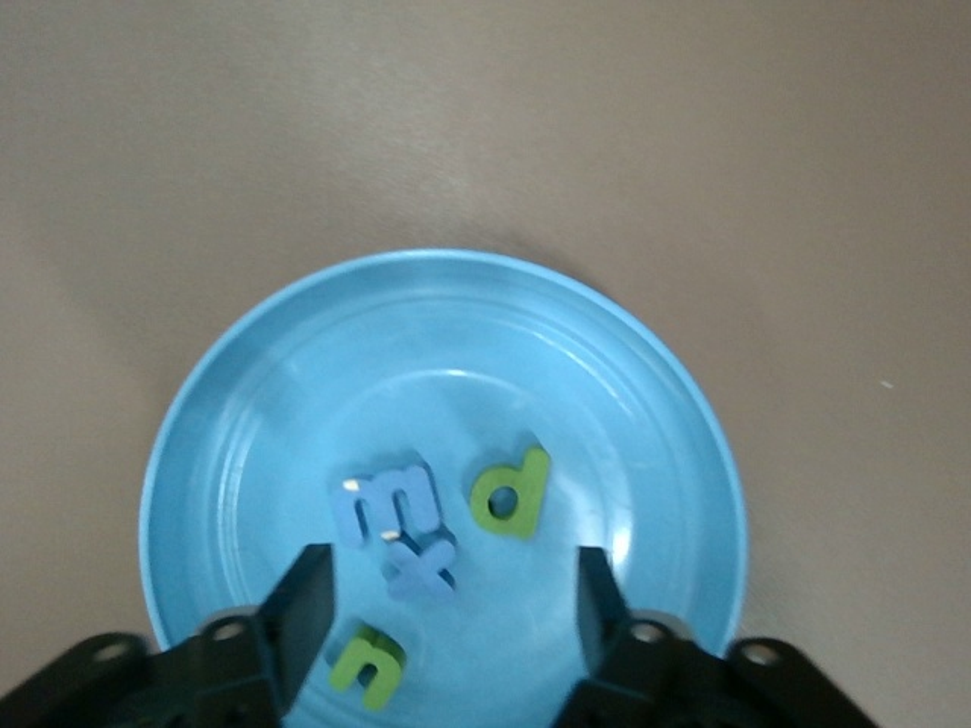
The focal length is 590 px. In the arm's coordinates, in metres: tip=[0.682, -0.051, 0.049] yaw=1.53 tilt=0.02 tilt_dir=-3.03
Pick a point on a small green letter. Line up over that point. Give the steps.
Small green letter: at (507, 493)
Where the gripper would land: (462, 535)
Offset right in the picture ≈ 0.016 m
Offset up in the picture ≈ 0.016 m
Picture right, in the arm's axes = (cos(yaw), sin(yaw)) = (cos(1.53), sin(1.53)) = (0.041, 0.999)
Picture up, in the arm's axes = (-sin(yaw), cos(yaw)) = (-0.999, 0.041)
Move = offset right × picture right + offset up × picture up = 0.016 × (0.041, 0.999) + 0.016 × (-0.999, 0.041) = (-0.015, 0.017) m
Target = tip + move = (0.682, -0.051) + (-0.015, 0.017) = (0.667, -0.034) m
Distance to move = √((-0.015)² + 0.017²) = 0.023 m
Lined up already (within 0.02 m)? 0.023 ≥ 0.02, so no
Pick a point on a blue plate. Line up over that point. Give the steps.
Blue plate: at (443, 363)
Where the gripper would land: (462, 535)
Offset right in the picture ≈ -0.005 m
Offset up in the picture ≈ 0.063 m
Picture right, in the arm's axes = (cos(yaw), sin(yaw)) = (cos(1.53), sin(1.53)) = (0.041, 0.999)
Picture up, in the arm's axes = (-sin(yaw), cos(yaw)) = (-0.999, 0.041)
Move = offset right × picture right + offset up × picture up = -0.005 × (0.041, 0.999) + 0.063 × (-0.999, 0.041) = (-0.063, -0.002) m
Target = tip + move = (0.682, -0.051) + (-0.063, -0.002) = (0.619, -0.053) m
Distance to move = √((-0.063)² + (-0.002)²) = 0.063 m
Lined up already (within 0.02 m)? 0.063 ≥ 0.02, so no
